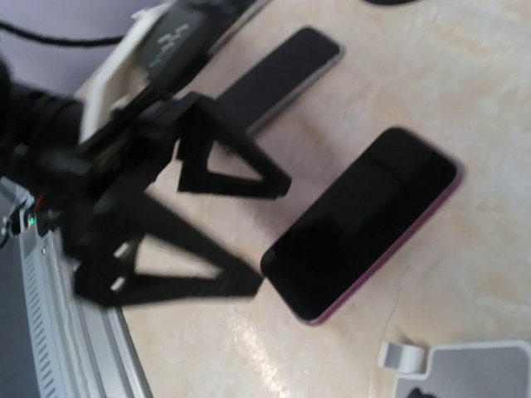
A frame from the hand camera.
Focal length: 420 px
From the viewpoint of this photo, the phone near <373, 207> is 28.2 cm away.
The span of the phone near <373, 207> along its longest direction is 14.6 cm.
